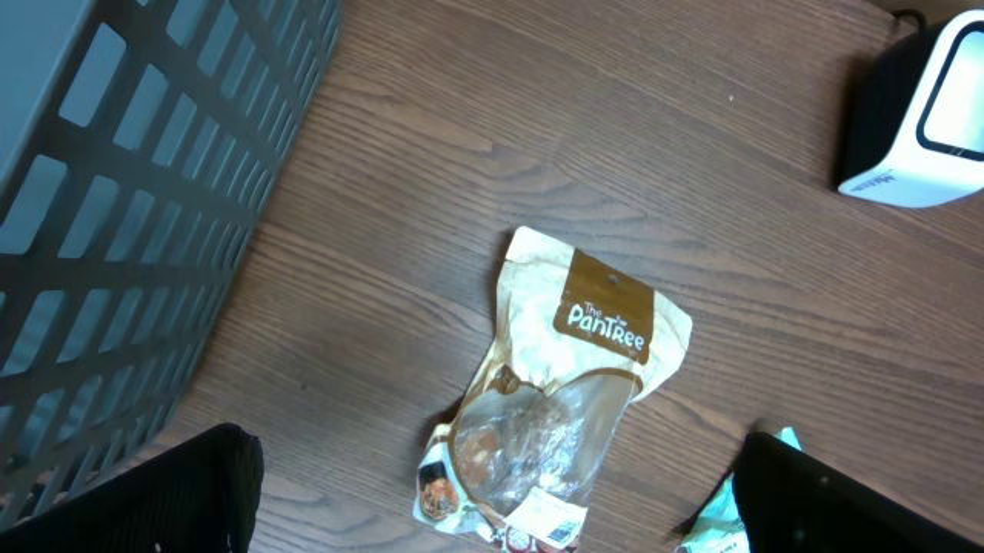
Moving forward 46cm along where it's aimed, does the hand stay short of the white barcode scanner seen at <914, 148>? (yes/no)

No.

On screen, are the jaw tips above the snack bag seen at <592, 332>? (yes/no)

No.

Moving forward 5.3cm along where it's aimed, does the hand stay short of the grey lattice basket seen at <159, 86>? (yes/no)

Yes.

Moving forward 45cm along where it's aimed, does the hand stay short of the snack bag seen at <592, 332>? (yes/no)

No.

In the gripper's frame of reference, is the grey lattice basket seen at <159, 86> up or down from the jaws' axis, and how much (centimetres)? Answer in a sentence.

The up/down offset of the grey lattice basket seen at <159, 86> from the tool axis, in the end effector's frame, is 5.7cm up.

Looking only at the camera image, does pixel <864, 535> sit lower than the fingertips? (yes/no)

Yes.

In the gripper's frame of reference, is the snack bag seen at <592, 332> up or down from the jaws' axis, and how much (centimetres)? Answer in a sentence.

The up/down offset of the snack bag seen at <592, 332> from the tool axis, in the gripper's frame, is 10.6cm down.

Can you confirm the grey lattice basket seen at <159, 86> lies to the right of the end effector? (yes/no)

No.

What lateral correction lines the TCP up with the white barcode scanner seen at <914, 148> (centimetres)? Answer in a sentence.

The off-center distance of the white barcode scanner seen at <914, 148> from the gripper centerline is 30.0cm right.

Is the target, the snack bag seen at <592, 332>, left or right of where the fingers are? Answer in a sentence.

The side of the gripper that the snack bag seen at <592, 332> is on is the right.

